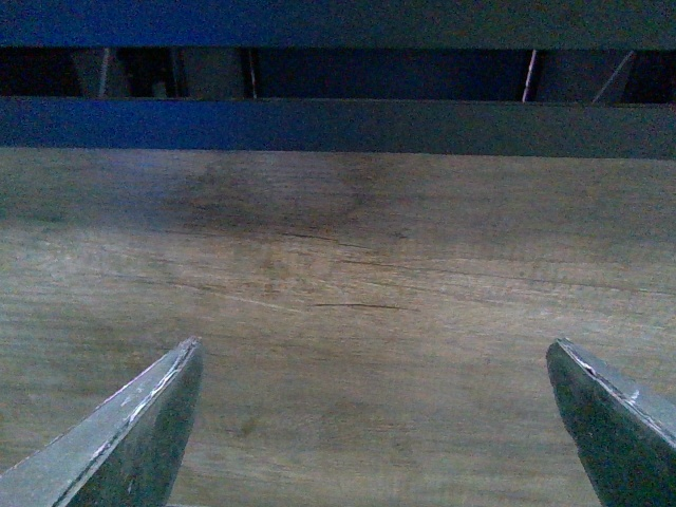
Out of pixel (315, 256) and pixel (323, 380), which one is the farther away? Answer: pixel (323, 380)
At what distance from the camera does pixel (364, 230) appear? Measure in centimetres. Leave out the unit. Answer: 22.9
Pixel (117, 439) is how far from the camera? Measure in centimetres. Leave out the unit. Answer: 6.7
What is the depth value of pixel (48, 180)? Measure in centimetres. Leave out the unit. Answer: 23.2
Say how far pixel (315, 256) is from pixel (117, 439). Measure in centimetres. Leave out the unit. Answer: 17.5
Judge whether pixel (161, 257) lies more than 38 centimetres away from the camera. Answer: Nope.
